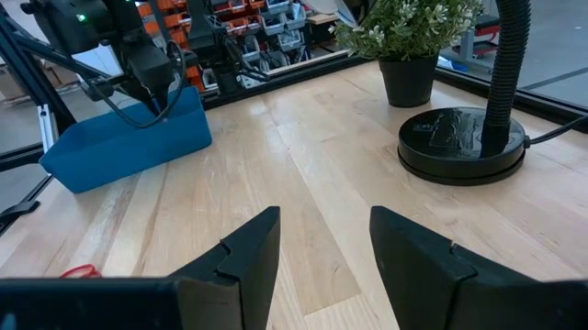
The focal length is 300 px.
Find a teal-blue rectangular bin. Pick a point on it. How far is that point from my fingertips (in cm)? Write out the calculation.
Where the fingertips would meet: at (324, 217), depth ≈ 10.9 cm
Teal-blue rectangular bin: at (103, 150), depth ≈ 44.2 cm
Ahead = object depth − fingertip depth = 44.2 − 10.9 = 33.3 cm
Right of the fingertips ≈ -29.9 cm
Down from the fingertips ≈ -4.2 cm
Distance = √(ahead² + right² + down²) = √(33.3² + (-29.9)² + (-4.2)²) = 45.0 cm
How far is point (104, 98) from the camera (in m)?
0.44
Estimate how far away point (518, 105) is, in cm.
38.3
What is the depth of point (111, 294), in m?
0.04
